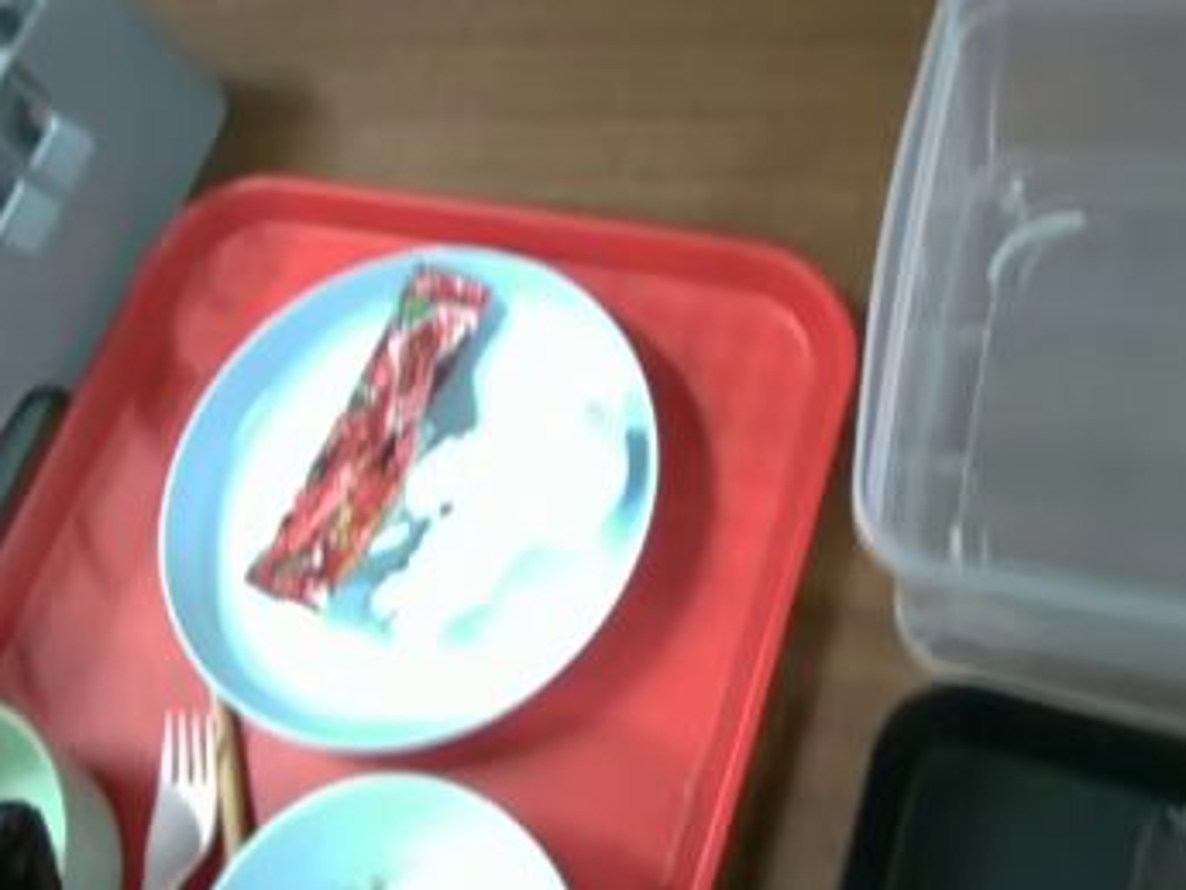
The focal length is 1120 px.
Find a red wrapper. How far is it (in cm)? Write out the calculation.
Position in the image: (362, 469)
Endpoints: (287, 599), (463, 280)
Apparent span = sqrt((463 - 287)**2 + (599 - 280)**2) = 364 px
Actual span ~ 13.1 cm
Depth = focal length * actual span / apparent span = 1120 * 13.1 / 364 = 40.3 cm
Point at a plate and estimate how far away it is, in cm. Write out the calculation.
Position in the image: (376, 675)
Endpoints: (218, 692), (599, 310)
Apparent span = sqrt((599 - 218)**2 + (692 - 310)**2) = 540 px
Actual span ~ 18.3 cm
Depth = focal length * actual span / apparent span = 1120 * 18.3 / 540 = 38.0 cm
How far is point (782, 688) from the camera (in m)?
0.345
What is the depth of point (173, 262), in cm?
47.1
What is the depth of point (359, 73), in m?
0.503
